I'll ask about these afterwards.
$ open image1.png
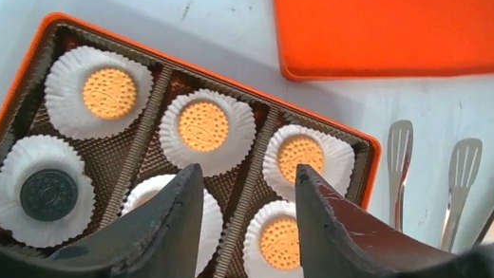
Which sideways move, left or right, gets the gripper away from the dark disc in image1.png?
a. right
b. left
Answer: a
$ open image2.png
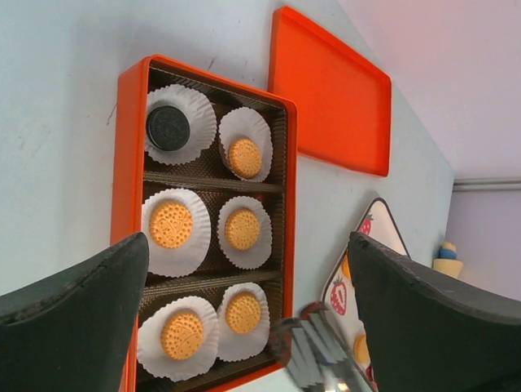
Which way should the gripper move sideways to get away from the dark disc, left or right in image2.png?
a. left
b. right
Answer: b
